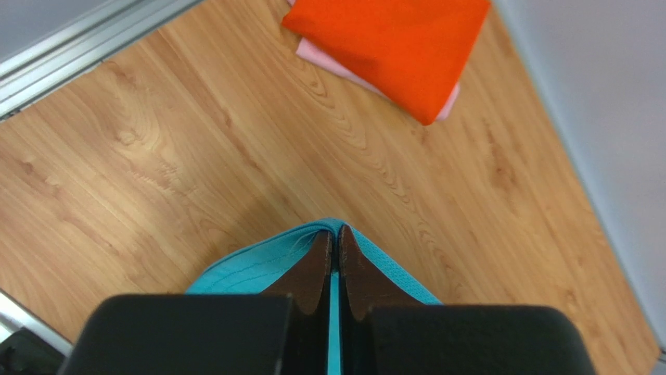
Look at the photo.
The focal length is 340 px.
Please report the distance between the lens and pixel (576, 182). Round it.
Close to 0.63 meters.

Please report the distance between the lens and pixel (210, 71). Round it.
Close to 0.37 meters.

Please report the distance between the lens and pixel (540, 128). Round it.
Close to 0.58 meters.

